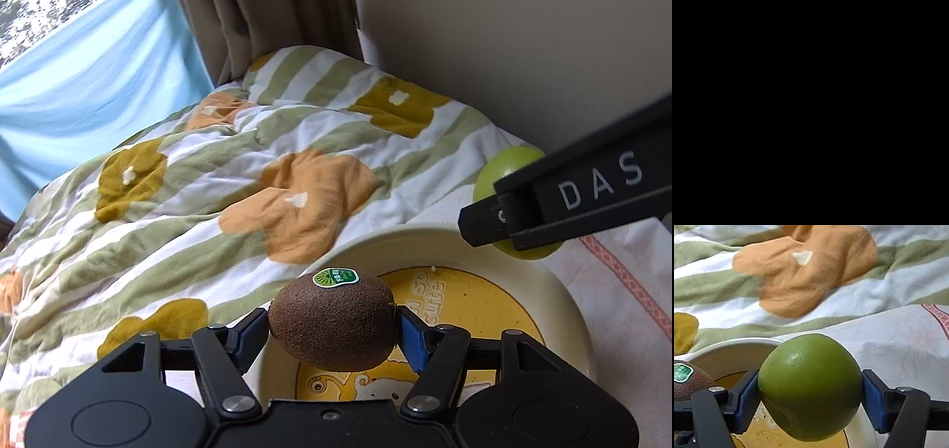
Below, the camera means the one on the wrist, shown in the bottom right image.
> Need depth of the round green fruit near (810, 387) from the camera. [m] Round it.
Along the camera's viewing axis, the round green fruit near (810, 387) is 0.12 meters out.
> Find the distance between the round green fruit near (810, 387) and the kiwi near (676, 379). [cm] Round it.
Straight-line distance, the round green fruit near (810, 387) to the kiwi near (676, 379): 9 centimeters.
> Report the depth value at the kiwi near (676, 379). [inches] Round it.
The distance from the camera to the kiwi near (676, 379) is 6 inches.
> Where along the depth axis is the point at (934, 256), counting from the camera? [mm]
In camera coordinates, the point at (934, 256) has a depth of 495 millimeters.
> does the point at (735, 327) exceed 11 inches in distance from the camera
yes
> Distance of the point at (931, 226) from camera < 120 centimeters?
yes
